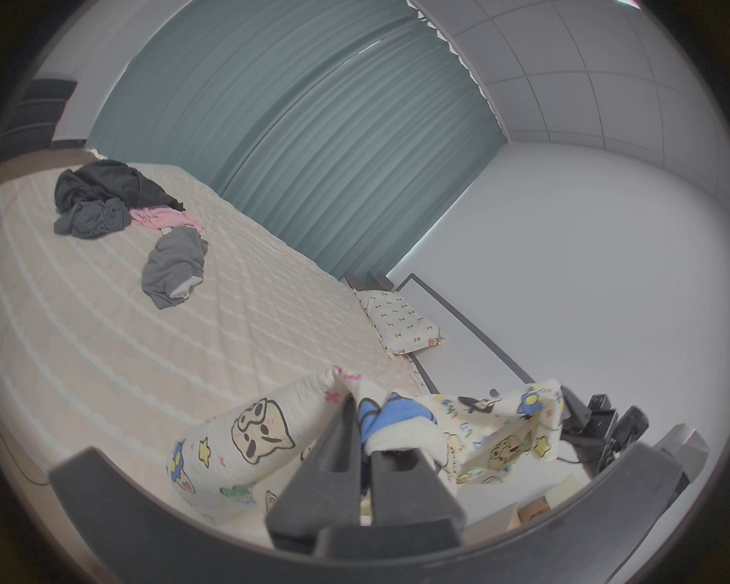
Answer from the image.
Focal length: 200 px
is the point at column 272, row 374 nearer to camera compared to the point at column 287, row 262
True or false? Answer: True
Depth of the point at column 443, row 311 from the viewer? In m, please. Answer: 1.32
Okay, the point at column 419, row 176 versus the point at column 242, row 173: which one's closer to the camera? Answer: point at column 242, row 173
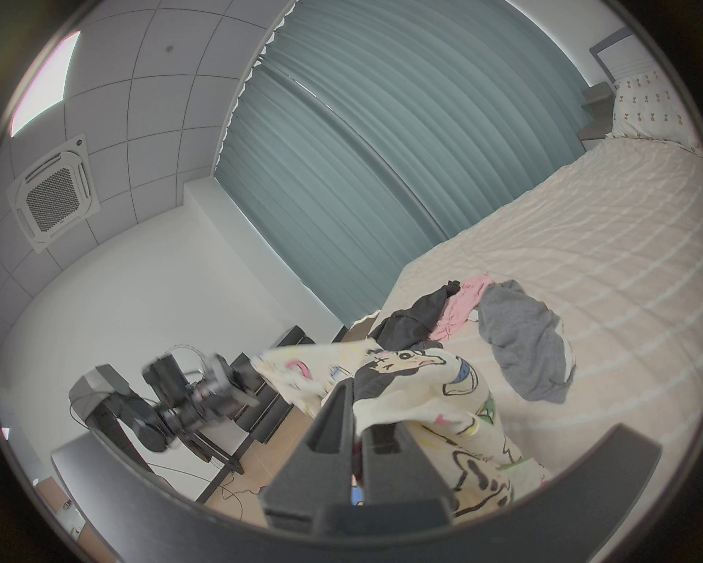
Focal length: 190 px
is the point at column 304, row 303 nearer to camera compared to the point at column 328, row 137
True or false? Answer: False
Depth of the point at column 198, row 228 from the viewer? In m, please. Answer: 2.08
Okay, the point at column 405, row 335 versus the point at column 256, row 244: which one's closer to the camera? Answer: point at column 405, row 335
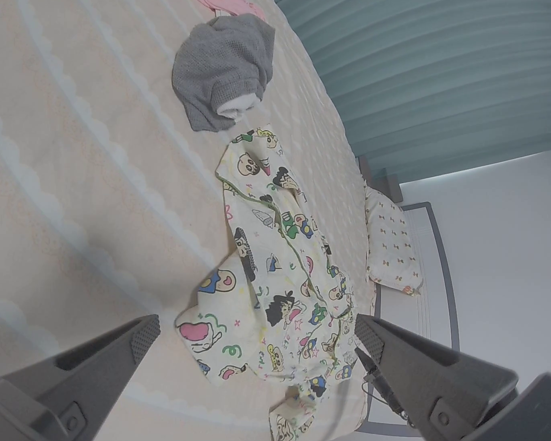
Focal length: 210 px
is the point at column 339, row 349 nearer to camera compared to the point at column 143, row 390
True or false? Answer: False
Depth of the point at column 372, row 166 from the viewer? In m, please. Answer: 1.71
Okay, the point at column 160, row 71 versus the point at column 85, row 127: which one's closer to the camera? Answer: point at column 85, row 127
